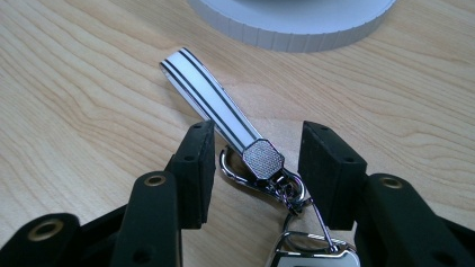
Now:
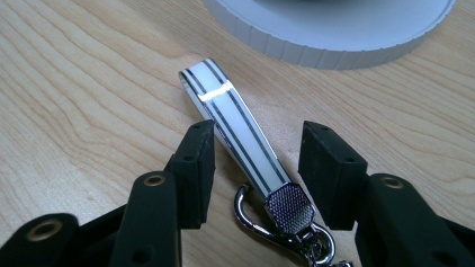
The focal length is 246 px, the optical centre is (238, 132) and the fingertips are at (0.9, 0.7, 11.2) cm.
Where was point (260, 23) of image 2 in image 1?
[237, 16]
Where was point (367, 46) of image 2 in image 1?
[327, 30]
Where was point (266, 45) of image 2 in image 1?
[243, 34]
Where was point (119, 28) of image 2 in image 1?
[118, 28]
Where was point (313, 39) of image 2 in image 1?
[280, 26]
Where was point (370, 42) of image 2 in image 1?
[330, 26]
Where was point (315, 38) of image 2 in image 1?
[282, 25]
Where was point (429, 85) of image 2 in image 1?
[384, 61]
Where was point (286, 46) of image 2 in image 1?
[259, 33]
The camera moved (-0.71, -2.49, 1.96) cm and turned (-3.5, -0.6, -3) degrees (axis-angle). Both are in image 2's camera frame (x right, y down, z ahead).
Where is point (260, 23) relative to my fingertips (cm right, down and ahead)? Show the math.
Same point in image 1: (237, 16)
Lens distortion: small
With the camera's turn undone = (237, 16) rotated by (3.5, 0.6, 3) degrees = (246, -3)
Parallax in y = -3 - 23 = -26 px
Pixels from centre = -3 - 132 = -135 px
Depth = (focal length · move down - pixels from centre · move ahead) / parallax = (246 · (-2.49) - (-135) · 1.96) / (-26) = (-612.54 - (-264.6)) / (-26) = -347.94 / (-26) = 13.4 cm
Right of the camera = (x - centre x) · depth / focal length = (260 - 238) · 13.4 / 246 = 1.2 cm
Down from the camera = (y - centre y) · depth / focal length = (23 - 132) · 13.4 / 246 = -5.9 cm
From the fingertips = (right, down, depth) - fingertips = (1.2, -5.9, 13.4) - (0.9, 0.7, 11.2) = (0.3, -6.6, 2.2) cm
Is that point where the fingertips would close? no
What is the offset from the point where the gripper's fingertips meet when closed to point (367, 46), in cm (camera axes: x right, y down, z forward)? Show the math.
Same point in image 1: (327, 30)
Lens distortion: small
With the camera's turn undone = (327, 30) rotated by (3.5, 0.6, 3) degrees = (338, 17)
Parallax in x = 338 - 367 = -29 px
Pixels from centre = 338 - 238 = 100 px
Depth = (focal length · move right - pixels from centre · move ahead) / parallax = (246 · (-0.71) - 100 · 1.96) / (-29) = (-174.66 - 196) / (-29) = -370.66 / (-29) = 12.8 cm
Right of the camera = (x - centre x) · depth / focal length = (367 - 238) · 12.8 / 246 = 6.7 cm
Down from the camera = (y - centre y) · depth / focal length = (46 - 132) · 12.8 / 246 = -4.5 cm
From the fingertips = (right, down, depth) - fingertips = (6.7, -4.5, 12.8) - (0.9, 0.7, 11.2) = (5.8, -5.2, 1.6) cm
Is that point where the fingertips would close? no
